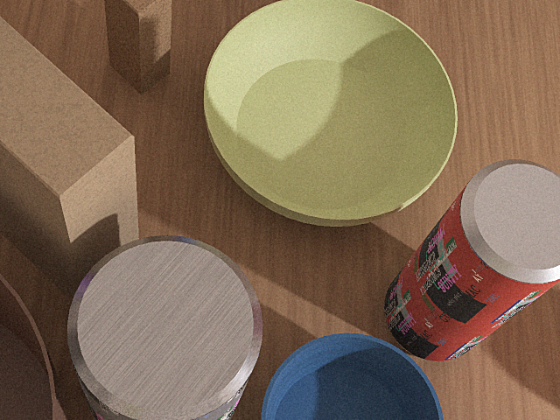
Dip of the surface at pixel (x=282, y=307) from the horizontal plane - 0°
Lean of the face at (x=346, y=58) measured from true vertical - 52°
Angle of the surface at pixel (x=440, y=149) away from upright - 21°
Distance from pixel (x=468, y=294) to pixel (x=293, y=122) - 17.3cm
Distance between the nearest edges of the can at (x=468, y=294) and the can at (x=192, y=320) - 8.1cm
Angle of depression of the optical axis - 65°
